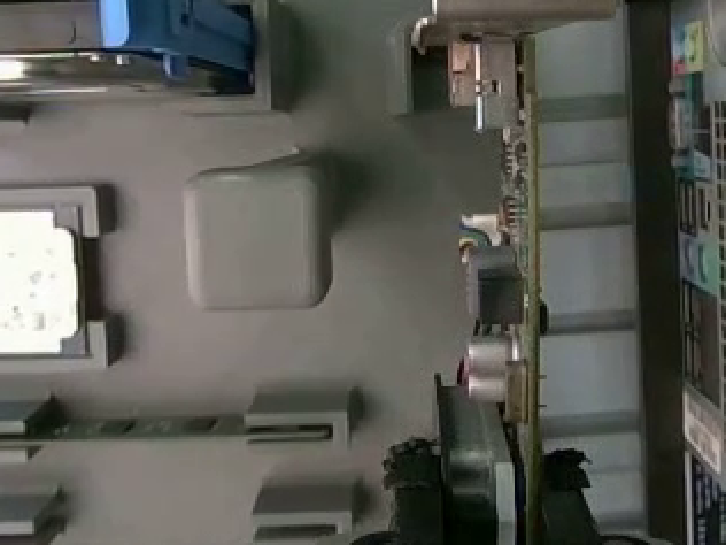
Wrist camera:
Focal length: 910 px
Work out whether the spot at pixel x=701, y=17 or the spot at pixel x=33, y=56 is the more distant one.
the spot at pixel x=701, y=17
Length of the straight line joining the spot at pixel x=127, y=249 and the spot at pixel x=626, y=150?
18.4 cm
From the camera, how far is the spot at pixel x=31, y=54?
17.7 cm
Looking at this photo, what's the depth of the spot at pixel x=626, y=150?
32.2 cm
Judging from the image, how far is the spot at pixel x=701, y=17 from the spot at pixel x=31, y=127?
23.2 cm
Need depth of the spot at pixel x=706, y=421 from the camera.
29.8 cm
